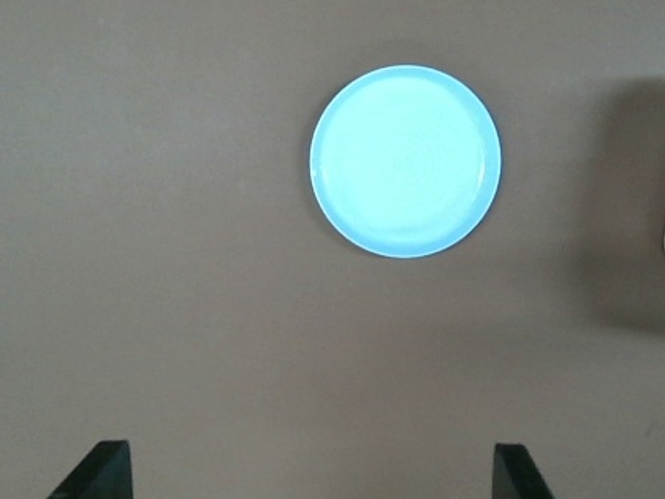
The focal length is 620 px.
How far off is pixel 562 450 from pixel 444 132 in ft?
1.180

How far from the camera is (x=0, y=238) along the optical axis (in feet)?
2.068

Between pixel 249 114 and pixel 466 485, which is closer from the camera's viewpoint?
pixel 249 114

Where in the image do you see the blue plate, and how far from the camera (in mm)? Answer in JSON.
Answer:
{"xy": [407, 162], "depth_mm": 608}

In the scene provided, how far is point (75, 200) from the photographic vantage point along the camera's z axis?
0.625m

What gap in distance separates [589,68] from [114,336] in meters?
0.553

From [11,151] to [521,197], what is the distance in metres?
0.515

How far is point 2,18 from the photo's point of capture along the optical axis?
604 mm

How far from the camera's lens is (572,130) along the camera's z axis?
0.607m

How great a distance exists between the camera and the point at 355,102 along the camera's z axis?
1.966 ft

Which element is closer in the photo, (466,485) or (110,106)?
(110,106)

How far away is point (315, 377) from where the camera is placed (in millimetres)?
642

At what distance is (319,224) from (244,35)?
0.199m

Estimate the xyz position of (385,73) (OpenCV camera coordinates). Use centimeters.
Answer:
(5.1, -17.0, 58.9)

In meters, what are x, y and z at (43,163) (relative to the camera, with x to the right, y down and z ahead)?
(-0.289, -0.086, 0.621)

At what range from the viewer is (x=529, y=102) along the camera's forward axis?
0.604m

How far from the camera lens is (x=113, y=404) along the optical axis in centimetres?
64.9

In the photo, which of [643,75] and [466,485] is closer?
[643,75]
